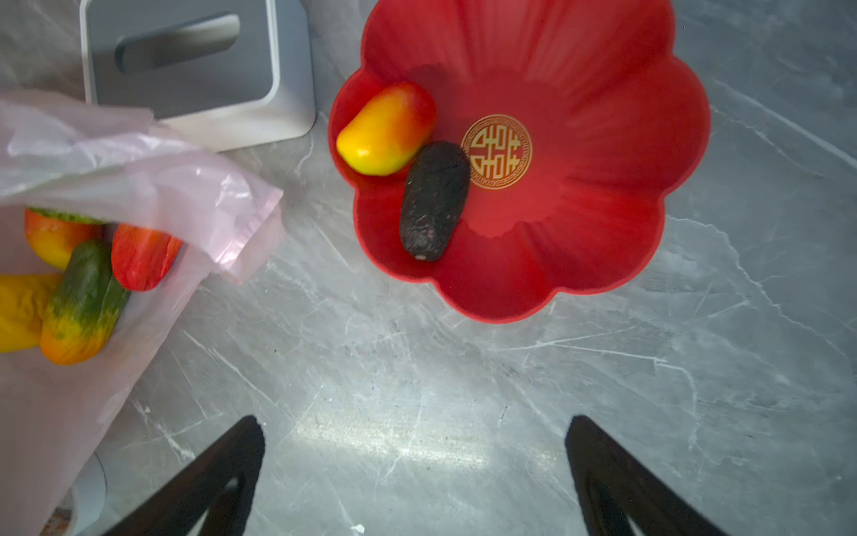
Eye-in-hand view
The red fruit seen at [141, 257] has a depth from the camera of 28 centimetres.
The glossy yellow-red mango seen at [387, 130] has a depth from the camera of 21 centimetres.
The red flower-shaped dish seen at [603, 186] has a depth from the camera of 23 centimetres.
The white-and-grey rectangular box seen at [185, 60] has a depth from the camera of 24 centimetres.
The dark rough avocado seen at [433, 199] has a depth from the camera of 21 centimetres.
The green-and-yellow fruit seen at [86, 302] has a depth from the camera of 29 centimetres.
